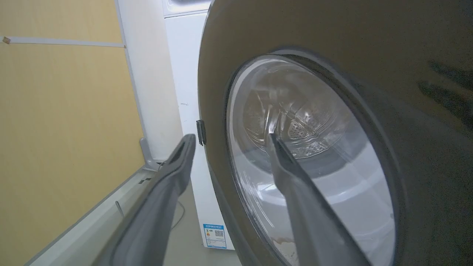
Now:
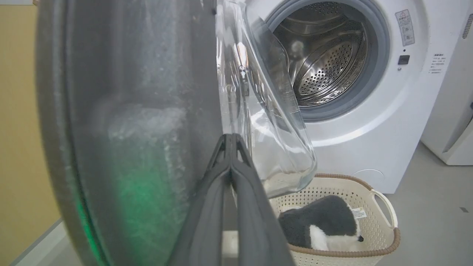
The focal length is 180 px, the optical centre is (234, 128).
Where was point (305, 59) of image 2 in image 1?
[291, 104]
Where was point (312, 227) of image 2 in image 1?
out of view
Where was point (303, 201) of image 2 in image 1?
out of view
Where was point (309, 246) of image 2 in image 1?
out of view
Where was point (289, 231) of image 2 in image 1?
out of view
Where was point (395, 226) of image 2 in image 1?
out of view
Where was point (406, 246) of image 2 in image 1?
out of view
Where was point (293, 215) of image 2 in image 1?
out of view
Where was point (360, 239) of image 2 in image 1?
out of view
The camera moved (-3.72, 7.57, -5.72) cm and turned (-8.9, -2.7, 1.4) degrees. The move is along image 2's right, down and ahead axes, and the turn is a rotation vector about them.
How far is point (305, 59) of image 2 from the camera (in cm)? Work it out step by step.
Match in image 1: (291, 104)
Lens distortion: small
Without the rotation = (291, 104) rotated by (8.9, 2.7, -1.4) degrees = (302, 72)
Shift in y = 72 − 59 = 13 px
Pixels from centre = 72 − 128 = -56 px
Depth = (focal length × move down − pixels from centre × move ahead) ÷ shift = (180 × 7.57 − (-56) × (-5.72)) ÷ 13 = (1362.6 − 320.32) ÷ 13 = 1042.28 ÷ 13 = 80.2 cm
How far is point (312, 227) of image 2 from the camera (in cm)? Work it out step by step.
Match in image 1: out of view, so can't triangulate
Estimated depth ≈ 46.6 cm
